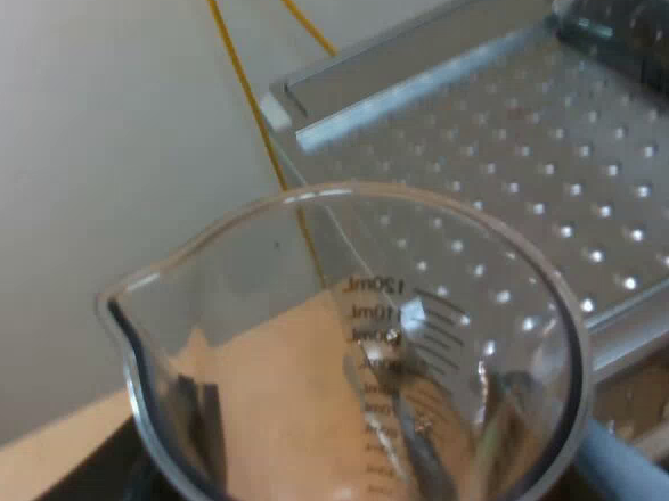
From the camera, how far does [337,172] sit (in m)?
0.338

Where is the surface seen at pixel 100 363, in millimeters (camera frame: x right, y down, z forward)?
(-413, 201, 1221)

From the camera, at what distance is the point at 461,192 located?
301 millimetres

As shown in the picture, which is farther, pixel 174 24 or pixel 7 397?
pixel 7 397

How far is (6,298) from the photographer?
1.087 metres

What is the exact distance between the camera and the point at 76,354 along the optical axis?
1.191 meters

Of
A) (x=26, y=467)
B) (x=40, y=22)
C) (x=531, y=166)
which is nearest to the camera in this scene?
(x=531, y=166)

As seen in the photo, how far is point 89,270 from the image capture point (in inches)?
43.48

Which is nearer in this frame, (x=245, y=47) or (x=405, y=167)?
(x=405, y=167)

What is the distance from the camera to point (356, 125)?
361 millimetres

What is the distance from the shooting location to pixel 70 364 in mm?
1200

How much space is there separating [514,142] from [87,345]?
1028mm

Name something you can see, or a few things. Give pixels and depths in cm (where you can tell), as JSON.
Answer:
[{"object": "coffee machine", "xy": [553, 154], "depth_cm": 30.3}, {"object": "measuring glass", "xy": [348, 325]}]

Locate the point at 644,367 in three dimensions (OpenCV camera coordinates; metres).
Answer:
(0.103, 0.039, 0.231)

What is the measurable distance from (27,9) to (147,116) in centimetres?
19.9

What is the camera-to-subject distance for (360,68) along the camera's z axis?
1.294 ft

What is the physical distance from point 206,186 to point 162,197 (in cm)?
7.0

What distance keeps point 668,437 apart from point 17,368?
1.126m
